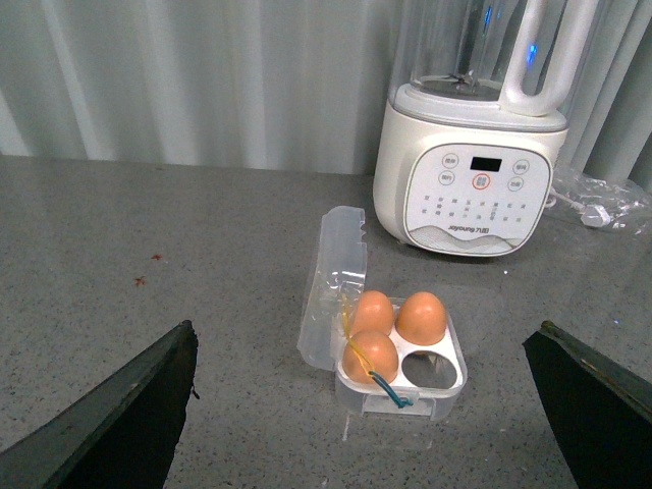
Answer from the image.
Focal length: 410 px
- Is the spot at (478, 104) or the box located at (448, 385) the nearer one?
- Going with the box located at (448, 385).
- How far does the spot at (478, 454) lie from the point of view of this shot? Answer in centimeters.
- The spot at (478, 454) sits about 28.1 cm away.
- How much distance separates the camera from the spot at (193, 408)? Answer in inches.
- 12.0 in or so.
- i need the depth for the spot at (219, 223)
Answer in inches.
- The depth is 21.7 in.
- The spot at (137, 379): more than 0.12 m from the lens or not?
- Nope
